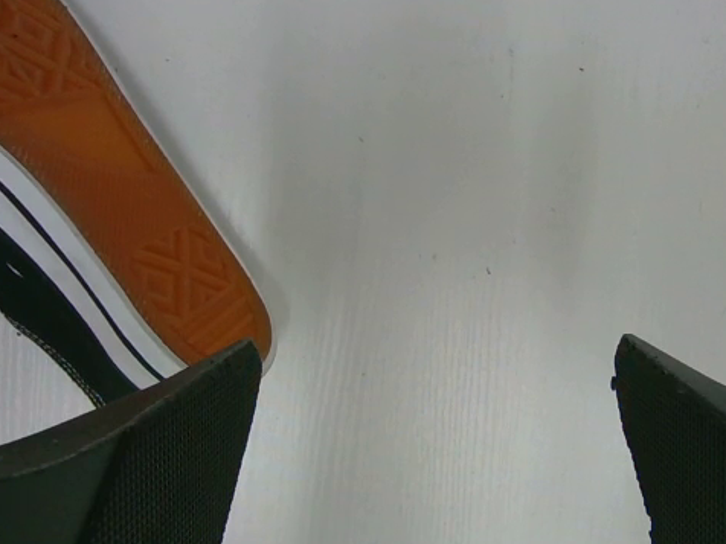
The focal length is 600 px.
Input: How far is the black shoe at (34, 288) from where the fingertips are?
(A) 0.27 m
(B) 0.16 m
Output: B
